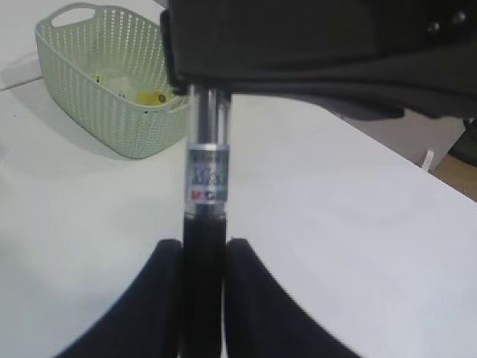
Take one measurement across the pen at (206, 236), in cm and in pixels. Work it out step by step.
Physical span ~ 1.0 cm
Edge pixels: (182, 236), (225, 237)
Span in the image = sqrt((225 - 182)**2 + (237 - 236)**2) = 43 px
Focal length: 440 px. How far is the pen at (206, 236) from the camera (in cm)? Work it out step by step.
Depth = focal length * physical span / span in the image = 440 * 1.0 / 43 = 10.2 cm
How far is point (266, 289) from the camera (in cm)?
9.0
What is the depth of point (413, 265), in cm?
49.9
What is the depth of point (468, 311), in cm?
46.8
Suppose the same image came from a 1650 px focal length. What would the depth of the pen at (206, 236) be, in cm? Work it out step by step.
Depth = focal length * physical span / span in the image = 1650 * 1.0 / 43 = 38.4 cm
